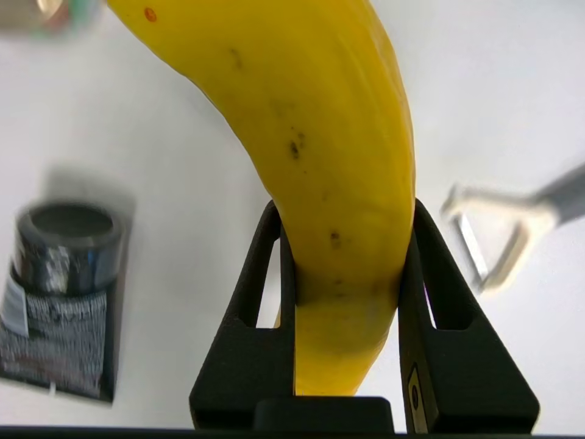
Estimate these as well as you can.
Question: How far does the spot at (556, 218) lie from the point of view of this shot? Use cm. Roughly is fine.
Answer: approximately 24 cm

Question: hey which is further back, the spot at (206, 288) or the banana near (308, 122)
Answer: the spot at (206, 288)

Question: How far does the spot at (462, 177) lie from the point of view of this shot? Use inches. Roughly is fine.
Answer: approximately 10 in

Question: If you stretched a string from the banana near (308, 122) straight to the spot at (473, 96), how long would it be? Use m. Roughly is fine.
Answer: approximately 0.20 m

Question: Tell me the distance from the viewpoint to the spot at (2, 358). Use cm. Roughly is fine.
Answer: approximately 24 cm

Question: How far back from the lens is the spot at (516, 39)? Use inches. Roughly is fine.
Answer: approximately 9 in

